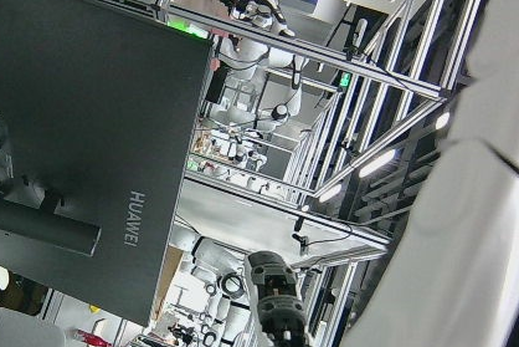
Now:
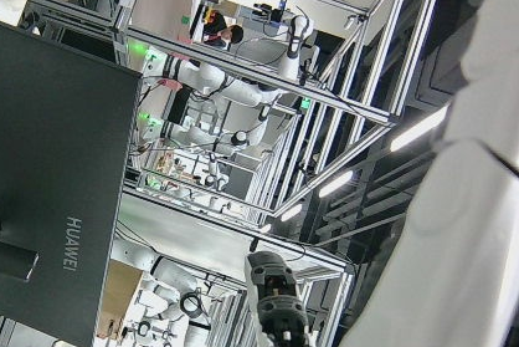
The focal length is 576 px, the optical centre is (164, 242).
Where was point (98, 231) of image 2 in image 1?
[161, 206]
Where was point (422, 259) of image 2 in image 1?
on the gripper
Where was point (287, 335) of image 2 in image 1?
on the gripper
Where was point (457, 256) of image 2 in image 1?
on the gripper
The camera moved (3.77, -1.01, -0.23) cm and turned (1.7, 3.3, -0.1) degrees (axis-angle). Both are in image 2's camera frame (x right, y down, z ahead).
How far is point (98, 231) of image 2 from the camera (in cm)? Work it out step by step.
Match in image 1: (161, 206)
Lens distortion: small
Corrected for the turn = (161, 206) rotated by (-1.7, -3.3, 0.1) degrees = (128, 223)
Shift in x = 128 - 98 = 30 px
Pixels from centre = 128 - 164 = -36 px
Depth = (focal length * move right - pixels from centre * move ahead) / shift = (576 * 3.77 - (-36) * (-0.23)) / 30 = (2171.52 - 8.28) / 30 = 2163.24 / 30 = 72.1 cm
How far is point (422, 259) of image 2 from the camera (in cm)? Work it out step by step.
Match in image 1: it moves with the camera, so can't triangulate
Depth by eye ≈ 7.8 cm
